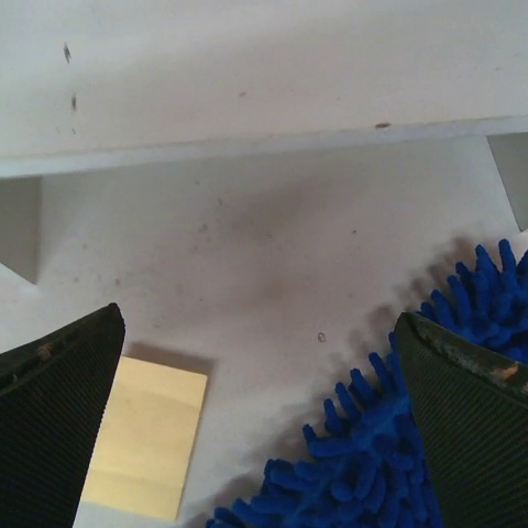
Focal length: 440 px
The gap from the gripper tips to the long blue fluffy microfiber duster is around 0.099 m.
